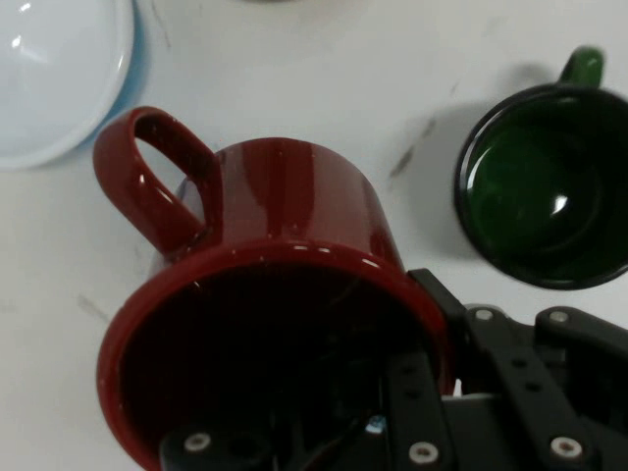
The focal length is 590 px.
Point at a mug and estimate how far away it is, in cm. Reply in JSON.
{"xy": [542, 188], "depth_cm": 32.6}
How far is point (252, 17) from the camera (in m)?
0.36
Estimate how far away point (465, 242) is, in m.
0.34
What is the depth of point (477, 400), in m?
0.12
